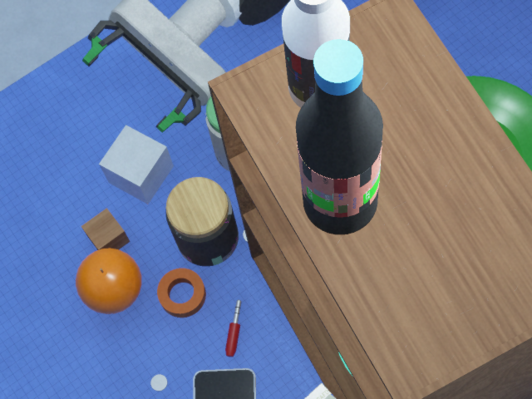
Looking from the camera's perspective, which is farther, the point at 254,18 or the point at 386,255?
the point at 254,18

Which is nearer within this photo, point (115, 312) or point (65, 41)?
point (115, 312)

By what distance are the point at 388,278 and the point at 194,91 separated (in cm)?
55.9

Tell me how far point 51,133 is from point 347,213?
705 millimetres

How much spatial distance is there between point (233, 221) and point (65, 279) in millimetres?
231

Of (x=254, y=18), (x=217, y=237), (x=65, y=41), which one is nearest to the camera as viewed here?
(x=217, y=237)

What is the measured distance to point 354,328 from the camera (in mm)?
850

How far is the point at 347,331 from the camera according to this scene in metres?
1.005

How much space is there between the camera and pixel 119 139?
4.488 ft

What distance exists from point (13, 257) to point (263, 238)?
362 millimetres

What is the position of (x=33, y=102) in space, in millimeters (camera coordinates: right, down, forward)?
(-306, -128, 1463)

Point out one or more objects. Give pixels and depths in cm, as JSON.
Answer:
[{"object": "jar", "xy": [202, 221], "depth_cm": 126.3}, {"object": "block", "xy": [105, 231], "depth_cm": 134.8}]

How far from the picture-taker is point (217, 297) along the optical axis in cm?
134.8

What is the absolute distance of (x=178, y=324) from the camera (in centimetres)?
133.9

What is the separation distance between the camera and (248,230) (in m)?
1.266

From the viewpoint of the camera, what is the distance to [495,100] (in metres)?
1.405

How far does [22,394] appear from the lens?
51.97 inches

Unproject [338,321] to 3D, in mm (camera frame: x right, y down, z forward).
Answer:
(66, 111, 1009)
